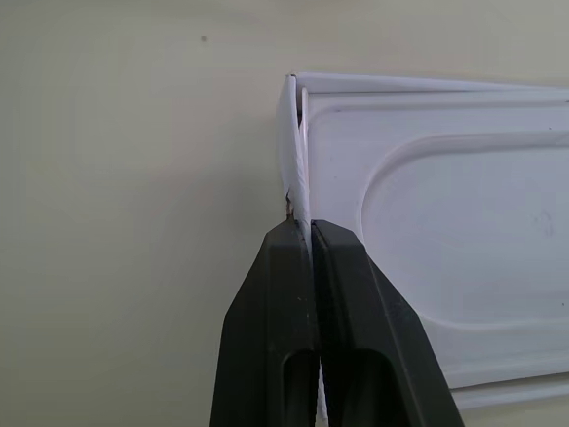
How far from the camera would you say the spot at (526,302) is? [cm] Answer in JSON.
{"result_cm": 10.9}
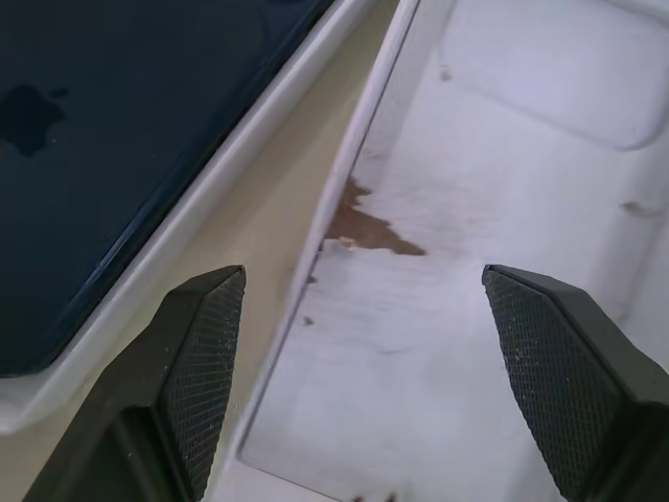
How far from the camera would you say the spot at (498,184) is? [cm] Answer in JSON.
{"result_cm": 15.2}
